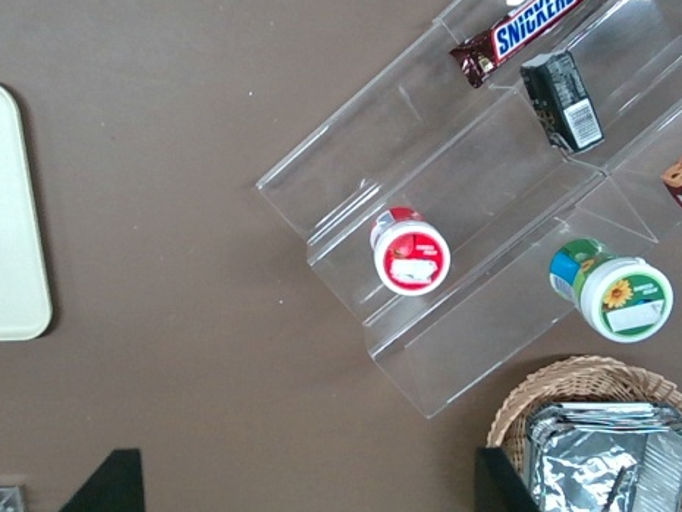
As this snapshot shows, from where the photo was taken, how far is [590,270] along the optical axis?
0.368m

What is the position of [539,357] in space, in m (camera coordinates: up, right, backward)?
(-0.111, 0.218, -0.638)

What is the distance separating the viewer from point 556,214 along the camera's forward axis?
22.00 inches

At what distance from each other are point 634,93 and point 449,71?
17.7cm

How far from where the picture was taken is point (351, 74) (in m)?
0.547

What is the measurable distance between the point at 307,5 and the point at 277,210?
0.192 meters

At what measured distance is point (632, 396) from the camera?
0.612m

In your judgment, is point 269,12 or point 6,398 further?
point 6,398

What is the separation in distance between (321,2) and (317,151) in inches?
5.30

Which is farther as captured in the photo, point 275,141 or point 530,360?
point 530,360

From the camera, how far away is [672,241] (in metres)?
0.596

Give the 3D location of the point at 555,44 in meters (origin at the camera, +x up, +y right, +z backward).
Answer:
(0.190, 0.192, -0.522)

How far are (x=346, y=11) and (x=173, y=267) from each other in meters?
0.302

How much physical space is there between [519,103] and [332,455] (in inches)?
16.72

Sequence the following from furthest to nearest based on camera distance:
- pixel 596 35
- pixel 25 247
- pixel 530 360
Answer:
1. pixel 530 360
2. pixel 25 247
3. pixel 596 35

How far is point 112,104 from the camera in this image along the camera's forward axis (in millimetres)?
551

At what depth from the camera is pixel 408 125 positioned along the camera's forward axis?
22.04 inches

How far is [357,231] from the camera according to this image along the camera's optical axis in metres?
0.561

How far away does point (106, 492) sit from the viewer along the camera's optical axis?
0.121 meters

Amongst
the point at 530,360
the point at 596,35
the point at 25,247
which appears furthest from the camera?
the point at 530,360

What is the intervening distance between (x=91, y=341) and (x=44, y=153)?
196mm

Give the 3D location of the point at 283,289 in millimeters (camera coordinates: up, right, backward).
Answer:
(-35, -59, -603)

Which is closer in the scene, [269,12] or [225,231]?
[269,12]
